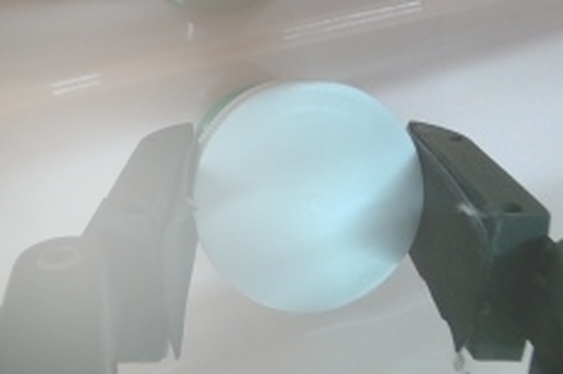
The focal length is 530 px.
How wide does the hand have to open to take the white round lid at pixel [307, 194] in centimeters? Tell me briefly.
Just about 3.9 centimetres.
